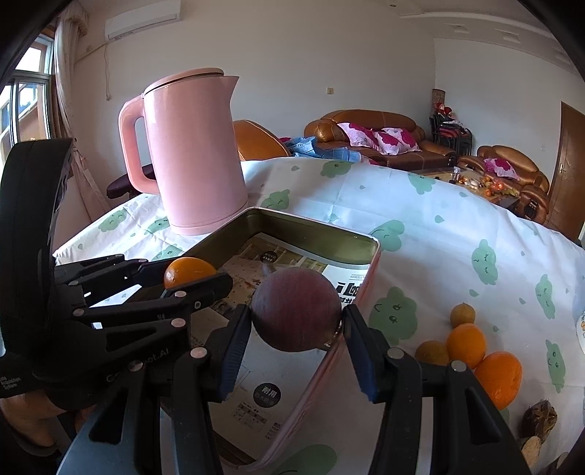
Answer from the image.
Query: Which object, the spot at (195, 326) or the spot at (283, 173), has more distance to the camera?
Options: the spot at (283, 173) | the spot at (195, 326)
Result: the spot at (283, 173)
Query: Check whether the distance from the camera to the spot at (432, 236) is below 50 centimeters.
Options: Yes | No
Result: Yes
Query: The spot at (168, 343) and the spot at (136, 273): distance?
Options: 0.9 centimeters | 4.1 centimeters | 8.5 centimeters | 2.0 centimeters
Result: 8.5 centimeters
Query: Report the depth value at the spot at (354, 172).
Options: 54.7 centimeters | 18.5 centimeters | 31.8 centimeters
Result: 31.8 centimeters
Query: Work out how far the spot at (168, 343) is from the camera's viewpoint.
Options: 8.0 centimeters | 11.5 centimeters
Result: 8.0 centimeters
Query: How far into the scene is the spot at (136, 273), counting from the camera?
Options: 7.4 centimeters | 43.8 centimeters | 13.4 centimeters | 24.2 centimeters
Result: 13.4 centimeters
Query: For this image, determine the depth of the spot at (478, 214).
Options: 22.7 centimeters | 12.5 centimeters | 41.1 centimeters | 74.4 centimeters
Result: 22.7 centimeters
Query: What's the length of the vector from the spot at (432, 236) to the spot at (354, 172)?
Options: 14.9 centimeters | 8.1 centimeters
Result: 14.9 centimeters
